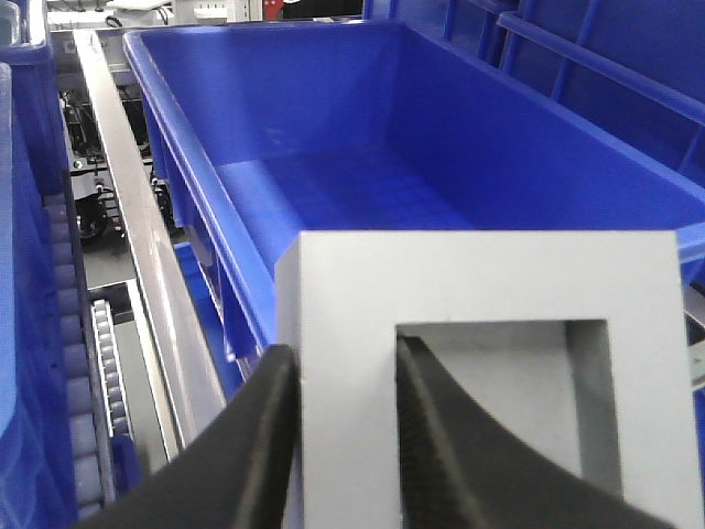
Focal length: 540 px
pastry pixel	no pastry in view
